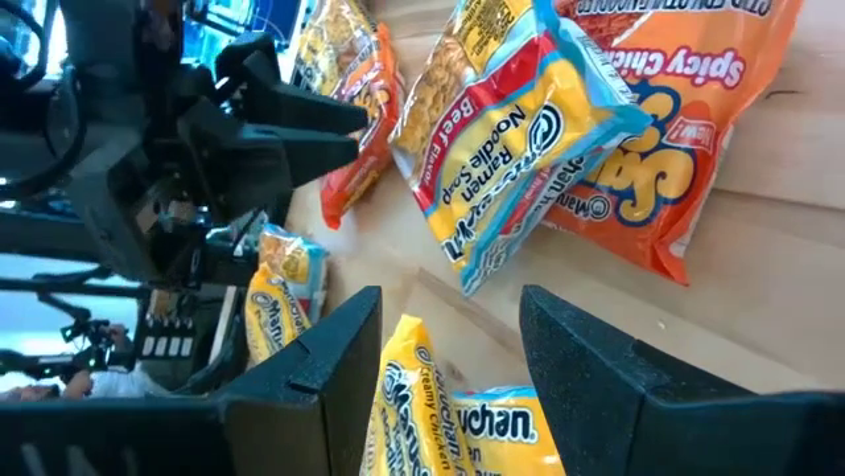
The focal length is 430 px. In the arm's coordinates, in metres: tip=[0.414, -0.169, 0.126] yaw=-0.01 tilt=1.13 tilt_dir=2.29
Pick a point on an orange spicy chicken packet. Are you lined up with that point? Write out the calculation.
Orange spicy chicken packet: pixel (687, 132)
Going straight down, the gripper lands at: (683, 346)
Error right in the image ≈ 0.033 m
Error up in the image ≈ 0.069 m
Image right, in the arm's axes = (cos(yaw), sin(yaw)) = (cos(-0.01), sin(-0.01)) = (1.000, -0.010)
Image up, in the arm's axes = (-sin(yaw), cos(yaw)) = (0.010, 1.000)
Move = error right * image right + error up * image up = 0.033 * (1.000, -0.010) + 0.069 * (0.010, 1.000) = (0.034, 0.069) m
Goal = tip + move = (0.414, -0.169) + (0.034, 0.069) = (0.448, -0.100) m
Length of the move = sqrt(0.034^2 + 0.069^2) = 0.077 m
Lined up (within 0.02 m)? 0.077 >= 0.02, so no
